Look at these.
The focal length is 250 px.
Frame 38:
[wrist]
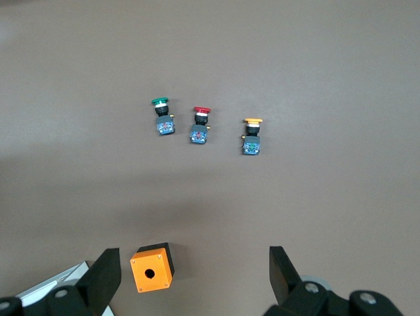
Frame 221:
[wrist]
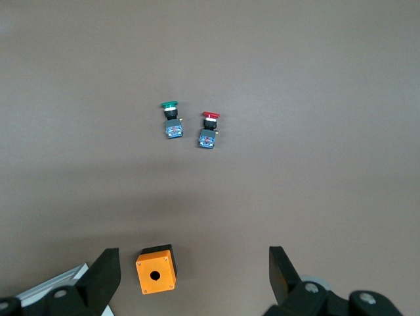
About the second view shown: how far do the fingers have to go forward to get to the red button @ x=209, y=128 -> Around 41.6 cm.
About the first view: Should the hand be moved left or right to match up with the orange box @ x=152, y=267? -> Left.
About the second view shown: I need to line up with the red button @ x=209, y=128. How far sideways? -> Right by 0.9 cm.
